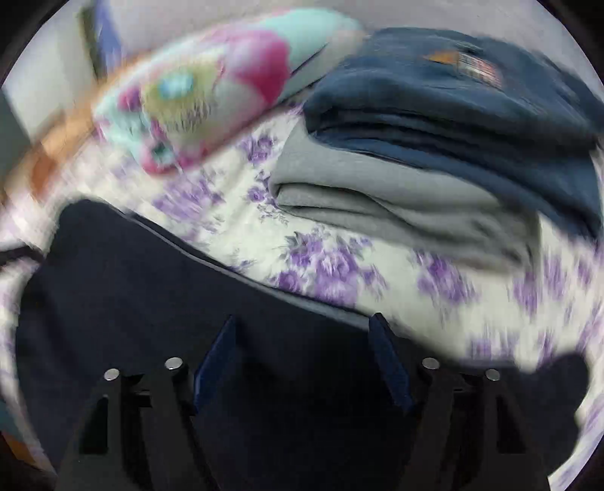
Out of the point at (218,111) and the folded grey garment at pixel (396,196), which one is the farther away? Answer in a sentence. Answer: Of the point at (218,111) and the folded grey garment at pixel (396,196), the camera is farther from the point at (218,111).
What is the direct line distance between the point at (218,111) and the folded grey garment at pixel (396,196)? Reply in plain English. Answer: Straight-line distance, the point at (218,111) to the folded grey garment at pixel (396,196): 17.4cm.
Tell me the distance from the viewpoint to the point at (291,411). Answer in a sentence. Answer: Measured from the camera, the point at (291,411) is 11.0cm away.
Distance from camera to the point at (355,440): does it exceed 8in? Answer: nope
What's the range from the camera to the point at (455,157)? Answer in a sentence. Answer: The distance from the camera to the point at (455,157) is 9.4cm.
